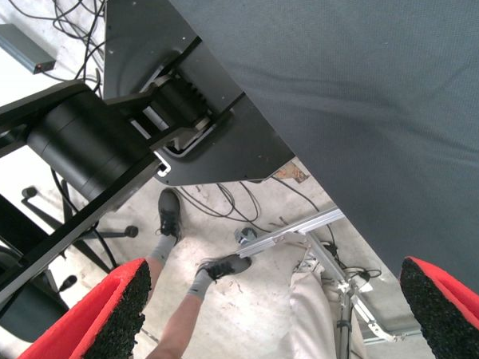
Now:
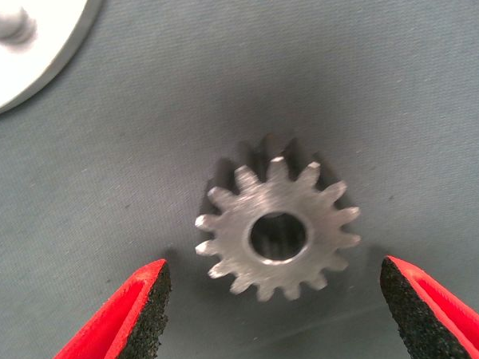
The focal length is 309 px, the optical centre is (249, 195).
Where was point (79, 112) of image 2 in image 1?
out of view
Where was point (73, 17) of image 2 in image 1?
out of view
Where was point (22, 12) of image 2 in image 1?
out of view
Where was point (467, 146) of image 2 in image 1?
out of view
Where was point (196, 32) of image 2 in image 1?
out of view
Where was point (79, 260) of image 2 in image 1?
out of view
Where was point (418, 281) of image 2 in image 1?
on the gripper
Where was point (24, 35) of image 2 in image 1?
out of view
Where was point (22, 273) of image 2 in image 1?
out of view
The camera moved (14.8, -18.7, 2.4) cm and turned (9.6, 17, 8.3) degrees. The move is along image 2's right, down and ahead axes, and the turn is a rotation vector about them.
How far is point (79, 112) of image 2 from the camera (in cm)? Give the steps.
Same point in image 1: out of view, so can't triangulate
Estimated depth ≈ 8.8 cm
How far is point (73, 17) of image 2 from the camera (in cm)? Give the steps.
Same point in image 1: out of view, so can't triangulate
Estimated depth ≈ 7.3 cm
